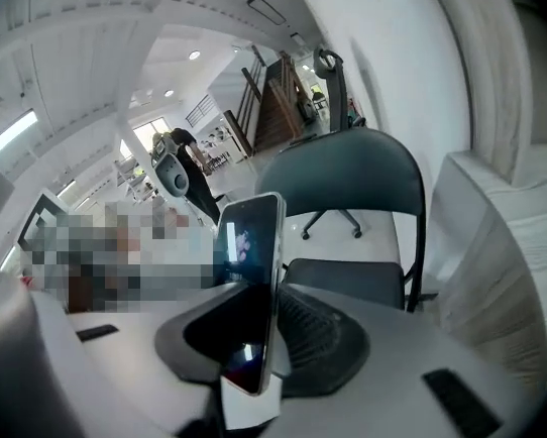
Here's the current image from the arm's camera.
What's the range from the camera to the chair @ (x=352, y=278)? Answer: 42.6 cm
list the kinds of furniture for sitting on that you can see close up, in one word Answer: chair
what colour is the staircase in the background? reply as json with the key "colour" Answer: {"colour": "brown"}
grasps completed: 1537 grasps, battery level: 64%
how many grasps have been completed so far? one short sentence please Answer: 1537 grasps have been completed so far.
Estimate the distance between the camera and the surface at (x=387, y=291). Answer: 33.9 cm
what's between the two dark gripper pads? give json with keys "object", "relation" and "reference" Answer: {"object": "phone", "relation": "between", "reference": "gripper pads"}
